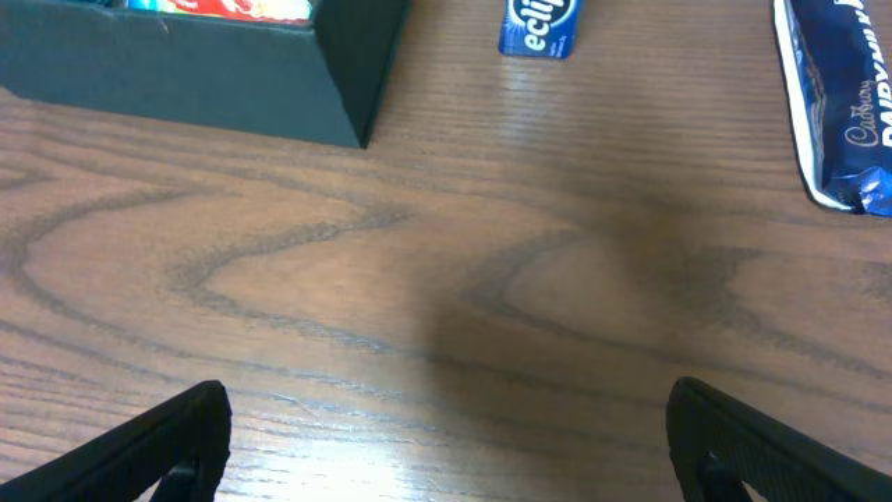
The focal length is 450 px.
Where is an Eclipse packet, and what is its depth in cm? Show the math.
Position in the image: (538, 25)
Endpoints: (502, 29), (574, 29)
Span in pixels = 574 − 502 = 72 px
Physical span ≈ 3.6 cm
Distance = focal length × physical span / span in pixels = 450 × 3.6 / 72 = 22.5 cm
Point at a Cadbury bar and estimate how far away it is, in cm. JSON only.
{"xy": [836, 113], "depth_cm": 20.2}
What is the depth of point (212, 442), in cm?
9.1
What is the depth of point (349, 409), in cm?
18.8
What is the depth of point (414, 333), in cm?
19.7
